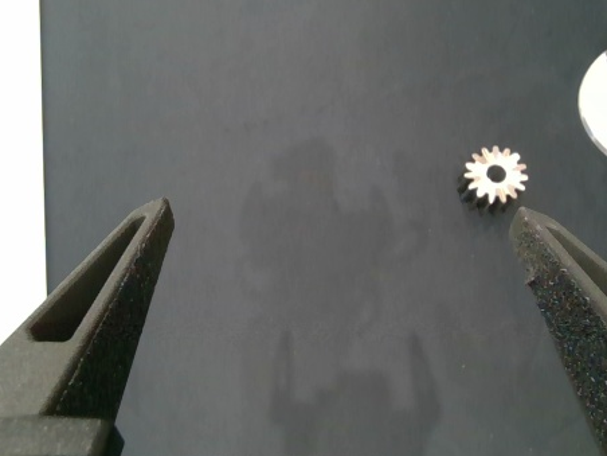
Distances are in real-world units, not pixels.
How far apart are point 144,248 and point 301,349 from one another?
0.931 ft

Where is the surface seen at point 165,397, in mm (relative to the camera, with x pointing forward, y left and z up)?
(368, 117, -144)

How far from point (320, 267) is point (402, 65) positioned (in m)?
0.216

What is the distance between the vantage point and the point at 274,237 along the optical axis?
39.5cm

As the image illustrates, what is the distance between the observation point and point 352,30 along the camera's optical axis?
1.461 feet

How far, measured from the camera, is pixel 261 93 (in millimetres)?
436

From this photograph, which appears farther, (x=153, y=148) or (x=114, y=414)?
(x=153, y=148)

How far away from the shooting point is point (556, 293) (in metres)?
0.102

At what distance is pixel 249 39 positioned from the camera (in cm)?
45.5

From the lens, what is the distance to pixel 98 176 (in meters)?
0.430

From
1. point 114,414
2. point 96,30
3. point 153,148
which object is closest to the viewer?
point 114,414

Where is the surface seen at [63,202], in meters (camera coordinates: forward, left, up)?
(0.426, 0.235, 0.025)

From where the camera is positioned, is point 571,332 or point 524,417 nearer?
point 571,332

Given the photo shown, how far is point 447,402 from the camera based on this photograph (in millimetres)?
343

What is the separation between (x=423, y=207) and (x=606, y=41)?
0.244 meters

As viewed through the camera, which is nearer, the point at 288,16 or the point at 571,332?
the point at 571,332

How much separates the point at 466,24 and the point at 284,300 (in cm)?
32.5

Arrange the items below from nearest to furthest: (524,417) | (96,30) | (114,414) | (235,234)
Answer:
1. (114,414)
2. (524,417)
3. (235,234)
4. (96,30)

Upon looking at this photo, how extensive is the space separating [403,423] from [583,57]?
1.225 ft

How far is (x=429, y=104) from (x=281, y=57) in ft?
0.512

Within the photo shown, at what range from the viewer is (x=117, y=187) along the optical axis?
1.391 feet

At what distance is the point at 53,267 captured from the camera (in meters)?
0.409

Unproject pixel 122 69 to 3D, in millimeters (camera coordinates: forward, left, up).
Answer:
(462, 191, 168)
